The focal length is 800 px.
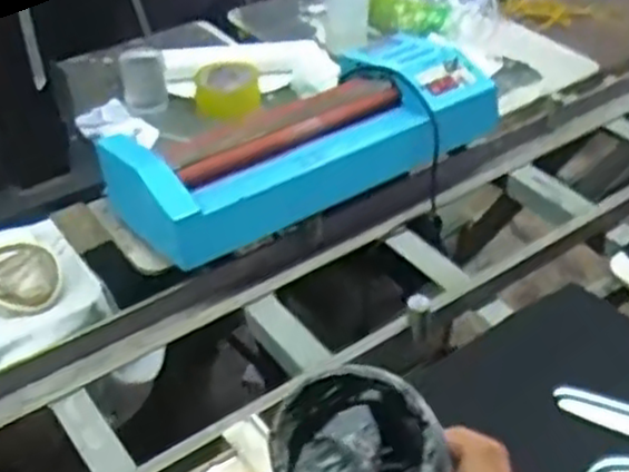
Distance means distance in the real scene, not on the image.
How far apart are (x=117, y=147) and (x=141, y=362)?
0.256 meters

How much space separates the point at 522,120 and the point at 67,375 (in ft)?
2.277

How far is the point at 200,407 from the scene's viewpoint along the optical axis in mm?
1828

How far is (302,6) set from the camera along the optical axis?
1.476 meters

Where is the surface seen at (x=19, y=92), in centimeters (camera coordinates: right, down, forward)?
(-38.8, -18.8, 105.1)

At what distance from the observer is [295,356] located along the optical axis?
905 mm

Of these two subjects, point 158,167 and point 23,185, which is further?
point 23,185

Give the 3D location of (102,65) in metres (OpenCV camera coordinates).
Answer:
(-0.358, -0.289, 1.355)

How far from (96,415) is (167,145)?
49.8 centimetres

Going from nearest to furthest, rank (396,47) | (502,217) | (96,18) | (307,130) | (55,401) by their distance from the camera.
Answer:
(55,401), (307,130), (396,47), (502,217), (96,18)

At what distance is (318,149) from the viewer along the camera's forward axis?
3.295 ft

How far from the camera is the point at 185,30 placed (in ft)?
4.683

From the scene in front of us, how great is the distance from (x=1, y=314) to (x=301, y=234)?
358mm

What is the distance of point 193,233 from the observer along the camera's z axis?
87.2 centimetres

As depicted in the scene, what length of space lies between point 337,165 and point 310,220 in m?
0.077

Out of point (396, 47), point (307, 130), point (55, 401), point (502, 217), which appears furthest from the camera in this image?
point (502, 217)

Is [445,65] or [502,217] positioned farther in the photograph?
[502,217]

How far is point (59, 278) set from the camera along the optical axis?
944 mm

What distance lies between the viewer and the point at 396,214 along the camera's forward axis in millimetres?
1041

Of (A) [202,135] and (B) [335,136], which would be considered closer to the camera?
(B) [335,136]

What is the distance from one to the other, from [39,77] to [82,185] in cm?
16.3

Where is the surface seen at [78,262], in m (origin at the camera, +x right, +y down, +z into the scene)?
(-0.287, 0.032, 0.972)

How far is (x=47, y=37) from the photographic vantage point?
6.138 ft
